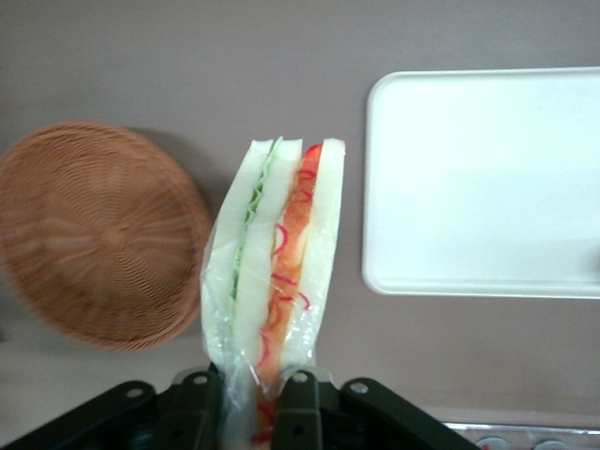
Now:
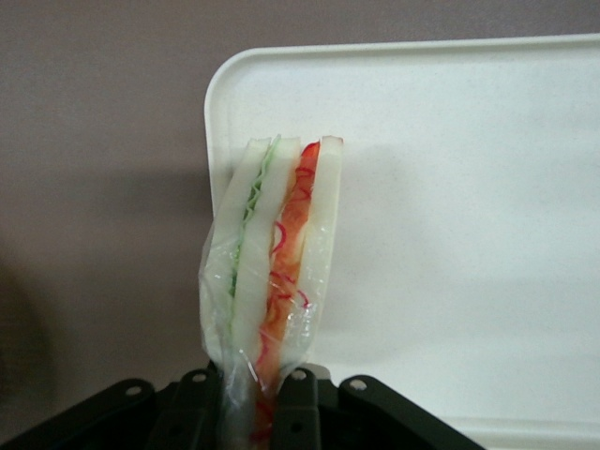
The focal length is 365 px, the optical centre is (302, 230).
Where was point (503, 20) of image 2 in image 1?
[525, 58]
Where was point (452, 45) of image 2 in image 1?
[498, 71]
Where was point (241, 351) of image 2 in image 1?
moved
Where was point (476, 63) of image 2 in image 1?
[511, 80]
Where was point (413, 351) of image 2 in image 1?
[469, 242]
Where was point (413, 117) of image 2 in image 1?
[476, 108]
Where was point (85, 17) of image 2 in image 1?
[300, 52]
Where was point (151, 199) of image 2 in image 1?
hidden
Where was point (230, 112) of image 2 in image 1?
[376, 104]
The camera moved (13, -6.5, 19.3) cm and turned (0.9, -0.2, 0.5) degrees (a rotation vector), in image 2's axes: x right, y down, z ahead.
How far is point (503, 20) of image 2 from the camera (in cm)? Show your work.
In image 1: (525, 58)
Lens distortion: small
Without the rotation = (525, 58) rotated by (-0.9, 0.2, -0.5) degrees = (524, 63)
Shift in y = 63 − 20 = 43 px
Pixels from centre = 63 − 230 = -167 px
Depth = (focal length × move down − pixels from centre × move ahead) / shift = (365 × (-6.5) − (-167) × 19.3) / 43 = (-2372.5 − (-3223.1)) / 43 = 850.6 / 43 = 19.8 cm
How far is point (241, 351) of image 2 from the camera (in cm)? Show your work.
In image 1: it moved, so can't triangulate
Depth ≈ 12.6 cm
